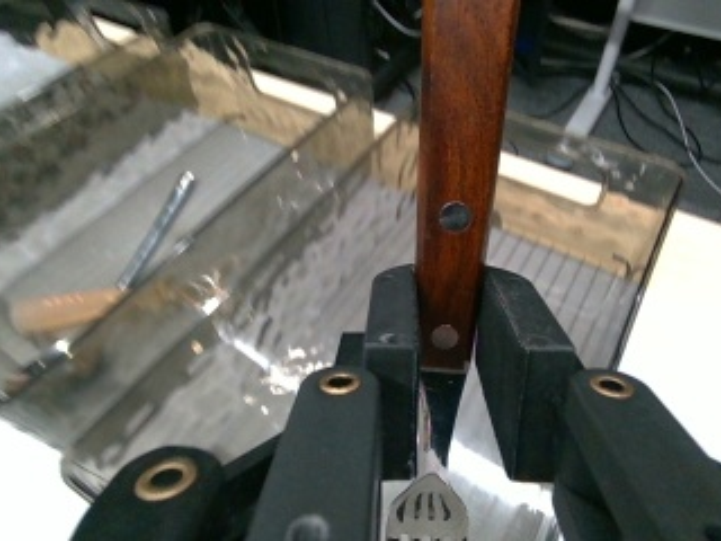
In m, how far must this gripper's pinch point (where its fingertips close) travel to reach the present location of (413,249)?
0.205

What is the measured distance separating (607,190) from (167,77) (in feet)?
1.096

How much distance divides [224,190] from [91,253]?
9.7 cm

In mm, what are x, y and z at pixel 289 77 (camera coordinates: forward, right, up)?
(360, -51, 140)

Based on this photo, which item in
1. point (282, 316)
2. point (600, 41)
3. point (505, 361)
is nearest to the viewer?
point (505, 361)

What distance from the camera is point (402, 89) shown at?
1544 mm

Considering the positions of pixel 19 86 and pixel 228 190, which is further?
pixel 19 86

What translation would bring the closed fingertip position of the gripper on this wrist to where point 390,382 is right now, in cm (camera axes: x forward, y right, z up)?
(-3.7, -1.3, -0.8)

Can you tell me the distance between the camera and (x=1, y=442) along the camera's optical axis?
0.263 meters

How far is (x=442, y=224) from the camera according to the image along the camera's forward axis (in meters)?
0.088

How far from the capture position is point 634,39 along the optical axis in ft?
5.028

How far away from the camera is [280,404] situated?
0.258 meters

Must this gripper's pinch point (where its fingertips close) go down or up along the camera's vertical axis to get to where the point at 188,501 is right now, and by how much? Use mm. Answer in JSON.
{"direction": "down", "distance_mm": 17}

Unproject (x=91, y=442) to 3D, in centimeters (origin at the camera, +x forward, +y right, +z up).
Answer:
(17.9, -9.5, -6.1)

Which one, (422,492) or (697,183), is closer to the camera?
(422,492)

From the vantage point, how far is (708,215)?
1163 millimetres

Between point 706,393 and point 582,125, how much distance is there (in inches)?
51.37

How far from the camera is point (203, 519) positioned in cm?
5.4

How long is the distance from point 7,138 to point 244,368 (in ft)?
0.741

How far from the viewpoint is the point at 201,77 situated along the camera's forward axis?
39.5 cm

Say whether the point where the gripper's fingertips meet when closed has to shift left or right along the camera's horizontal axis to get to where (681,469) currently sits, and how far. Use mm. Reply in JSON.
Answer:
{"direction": "right", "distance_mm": 18}

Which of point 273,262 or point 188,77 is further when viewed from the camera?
point 188,77

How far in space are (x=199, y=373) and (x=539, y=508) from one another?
162 millimetres

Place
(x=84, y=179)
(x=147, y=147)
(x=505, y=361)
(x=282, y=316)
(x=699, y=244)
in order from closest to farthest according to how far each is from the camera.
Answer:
(x=505, y=361) → (x=282, y=316) → (x=699, y=244) → (x=84, y=179) → (x=147, y=147)

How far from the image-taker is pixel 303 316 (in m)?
0.275

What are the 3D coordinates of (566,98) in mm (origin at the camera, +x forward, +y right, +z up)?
(1473, 642, 537)

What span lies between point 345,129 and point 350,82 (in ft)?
0.144
